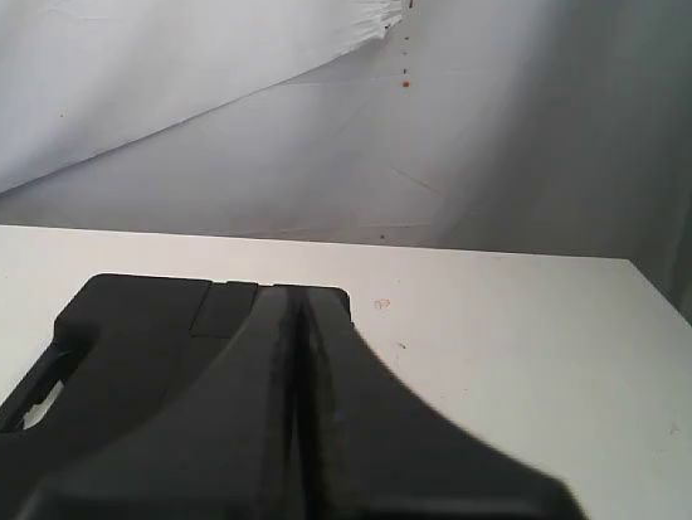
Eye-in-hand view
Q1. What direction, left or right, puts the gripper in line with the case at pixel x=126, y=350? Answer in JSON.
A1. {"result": "left"}

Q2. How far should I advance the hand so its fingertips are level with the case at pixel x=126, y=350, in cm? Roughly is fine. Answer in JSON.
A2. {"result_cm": 25}

